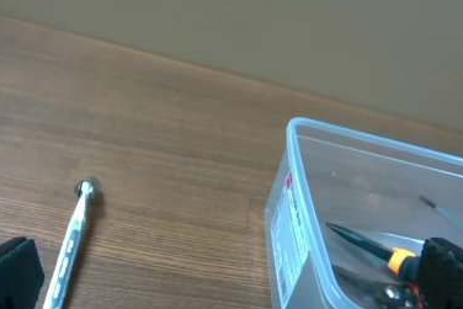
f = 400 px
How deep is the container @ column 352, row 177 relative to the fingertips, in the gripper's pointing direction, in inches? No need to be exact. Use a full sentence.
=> The along-axis distance from the fingertips to the container @ column 352, row 177 works out to 9 in.
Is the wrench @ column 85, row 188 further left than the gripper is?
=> Yes
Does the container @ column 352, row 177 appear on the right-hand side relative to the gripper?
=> Yes
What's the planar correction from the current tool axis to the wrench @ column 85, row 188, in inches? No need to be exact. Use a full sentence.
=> In the tool frame, pointing the fingers straight at the wrench @ column 85, row 188 calls for a shift of 5 in left and 5 in down.
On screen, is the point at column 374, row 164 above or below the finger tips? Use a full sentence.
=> The point at column 374, row 164 appears above the finger tips in the photo.
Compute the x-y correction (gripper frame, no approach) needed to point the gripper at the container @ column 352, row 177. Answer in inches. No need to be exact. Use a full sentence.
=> In the gripper frame, pointing the fingers straight at the container @ column 352, row 177 calls for a shift of 4 in right and 5 in down.
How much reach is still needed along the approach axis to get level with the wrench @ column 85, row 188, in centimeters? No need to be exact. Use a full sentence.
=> The forward offset of the wrench @ column 85, row 188 from the gripper's fingertips along the gripper's axis is 18 cm.
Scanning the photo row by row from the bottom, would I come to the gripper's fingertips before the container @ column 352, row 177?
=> Yes.
